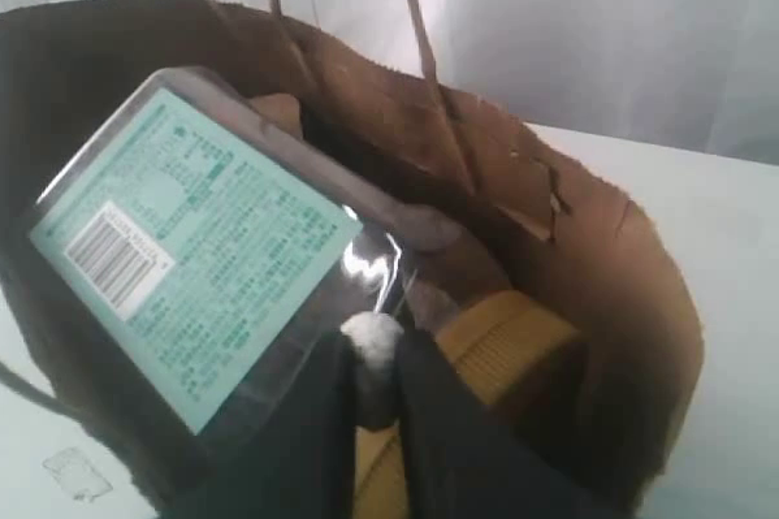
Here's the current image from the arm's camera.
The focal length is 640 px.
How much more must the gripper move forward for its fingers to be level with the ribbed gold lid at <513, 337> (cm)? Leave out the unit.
3.6
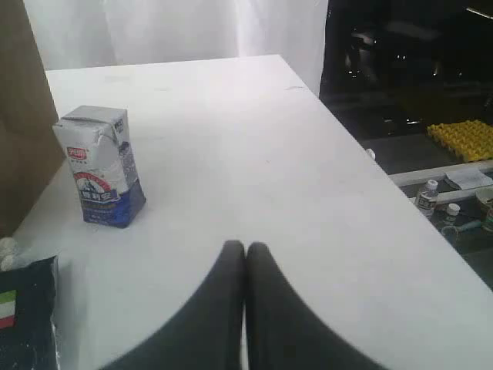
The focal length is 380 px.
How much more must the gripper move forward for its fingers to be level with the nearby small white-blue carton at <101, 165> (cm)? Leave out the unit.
19.6
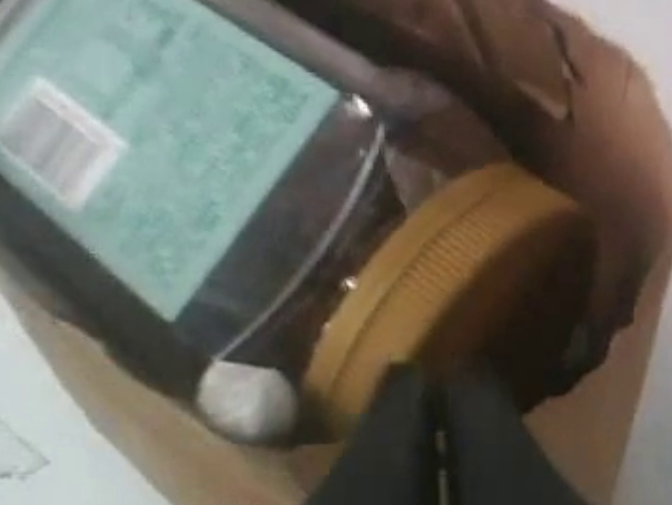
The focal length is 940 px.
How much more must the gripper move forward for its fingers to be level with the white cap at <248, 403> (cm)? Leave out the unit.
6.6
